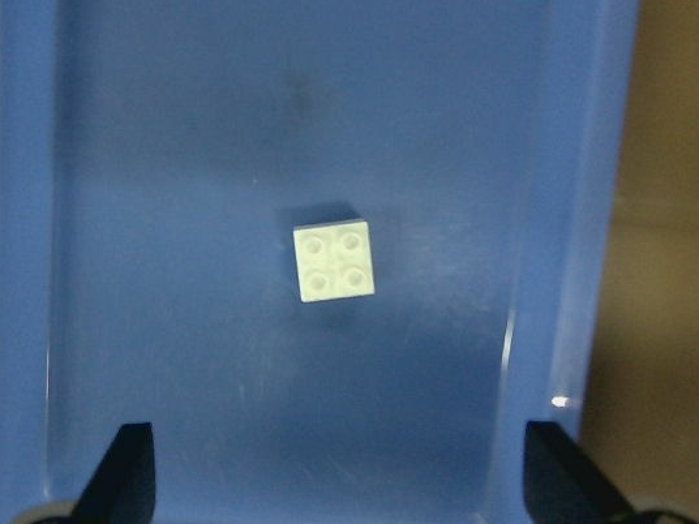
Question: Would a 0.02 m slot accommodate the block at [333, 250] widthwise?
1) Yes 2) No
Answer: 2

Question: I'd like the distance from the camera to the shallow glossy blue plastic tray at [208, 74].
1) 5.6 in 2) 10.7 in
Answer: 2

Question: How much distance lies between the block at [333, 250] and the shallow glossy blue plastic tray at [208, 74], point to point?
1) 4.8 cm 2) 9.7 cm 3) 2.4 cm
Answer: 2

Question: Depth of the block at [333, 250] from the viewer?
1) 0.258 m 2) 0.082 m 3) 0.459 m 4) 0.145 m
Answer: 1

